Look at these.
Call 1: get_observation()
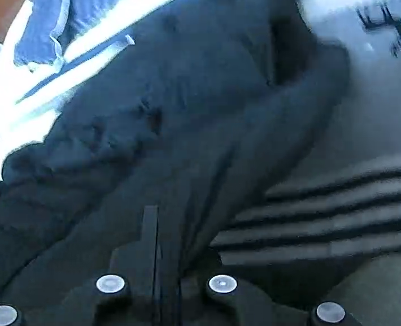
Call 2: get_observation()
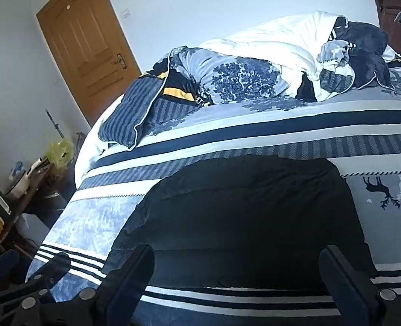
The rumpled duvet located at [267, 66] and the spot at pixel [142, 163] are 688 millimeters apart.
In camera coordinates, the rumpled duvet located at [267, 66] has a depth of 941 millimeters.
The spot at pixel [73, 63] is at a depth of 2262 millimeters.
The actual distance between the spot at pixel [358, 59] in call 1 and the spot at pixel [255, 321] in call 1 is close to 385 millimeters.
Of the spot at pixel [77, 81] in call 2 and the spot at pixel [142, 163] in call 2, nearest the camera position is the spot at pixel [142, 163] in call 2.
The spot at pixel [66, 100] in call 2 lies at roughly 2442 millimeters from the camera.
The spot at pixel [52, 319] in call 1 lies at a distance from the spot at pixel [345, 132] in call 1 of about 337 millimeters.
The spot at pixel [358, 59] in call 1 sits 378 millimeters from the camera.
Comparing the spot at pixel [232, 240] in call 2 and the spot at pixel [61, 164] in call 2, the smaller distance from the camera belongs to the spot at pixel [232, 240] in call 2.
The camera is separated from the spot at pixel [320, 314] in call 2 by 282 millimeters.
